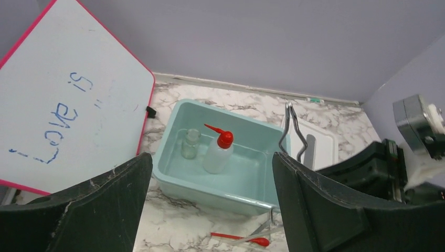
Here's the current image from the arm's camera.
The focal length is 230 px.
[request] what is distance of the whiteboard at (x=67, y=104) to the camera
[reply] 0.429 metres
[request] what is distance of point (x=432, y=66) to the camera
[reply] 0.771 metres
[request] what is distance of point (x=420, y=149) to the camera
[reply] 0.195 metres
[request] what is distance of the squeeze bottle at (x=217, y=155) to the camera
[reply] 0.539 metres
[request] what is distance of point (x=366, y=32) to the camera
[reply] 0.715 metres
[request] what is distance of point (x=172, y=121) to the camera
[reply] 0.492 metres
